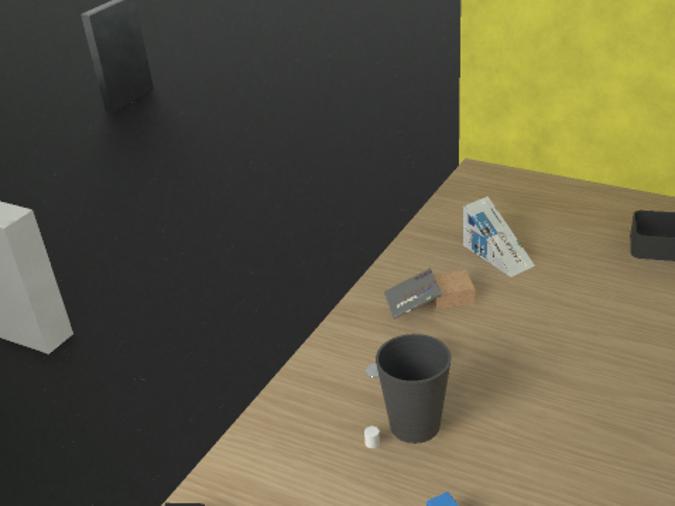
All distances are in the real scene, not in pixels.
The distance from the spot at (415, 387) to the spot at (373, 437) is 8.9cm.
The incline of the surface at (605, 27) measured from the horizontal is 90 degrees.
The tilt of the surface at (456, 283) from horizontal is 1 degree.
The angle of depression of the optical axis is 33 degrees.
